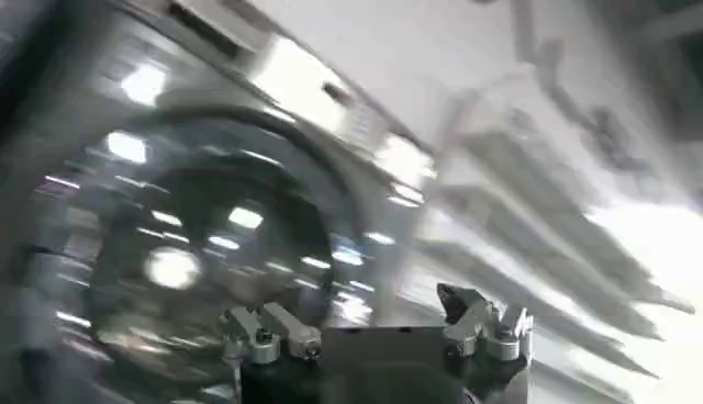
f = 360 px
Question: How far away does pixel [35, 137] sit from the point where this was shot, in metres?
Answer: About 0.513 m

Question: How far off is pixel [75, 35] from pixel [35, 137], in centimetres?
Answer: About 16.2 cm

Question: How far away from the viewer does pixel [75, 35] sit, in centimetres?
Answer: About 52.6 cm

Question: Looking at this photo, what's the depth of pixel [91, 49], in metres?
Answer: About 0.539 m

